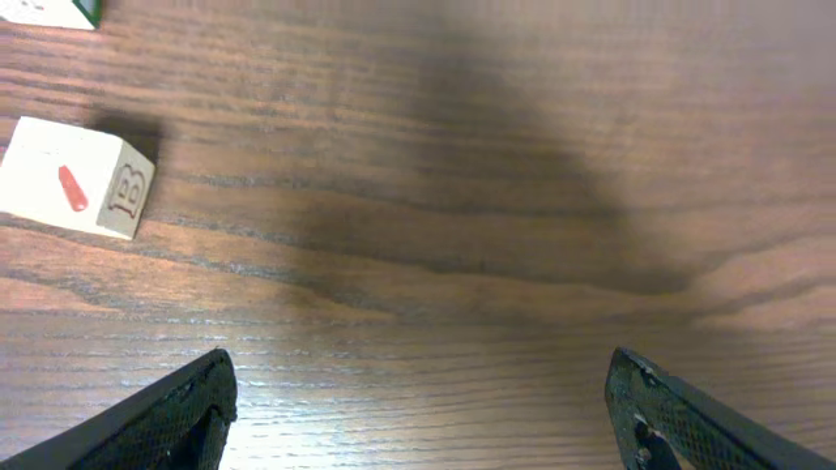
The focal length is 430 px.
### Aligning with the block at (76, 176). Lateral correction? Vertical correction?
1) right: 4 inches and up: 1 inch 2) right: 4 inches and down: 1 inch 3) left: 4 inches and down: 1 inch 4) left: 4 inches and up: 1 inch
4

